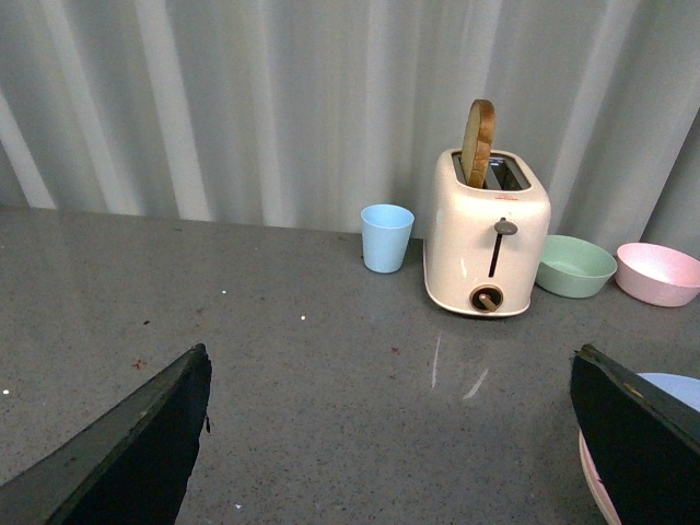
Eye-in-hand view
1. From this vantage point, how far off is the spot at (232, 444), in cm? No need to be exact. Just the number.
40
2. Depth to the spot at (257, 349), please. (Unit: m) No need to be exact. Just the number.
0.51
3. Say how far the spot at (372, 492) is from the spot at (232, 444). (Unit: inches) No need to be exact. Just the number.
5
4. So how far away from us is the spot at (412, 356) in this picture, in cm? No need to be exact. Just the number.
51
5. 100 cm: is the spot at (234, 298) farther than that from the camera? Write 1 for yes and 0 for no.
0
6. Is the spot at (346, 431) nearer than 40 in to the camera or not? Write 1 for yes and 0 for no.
1
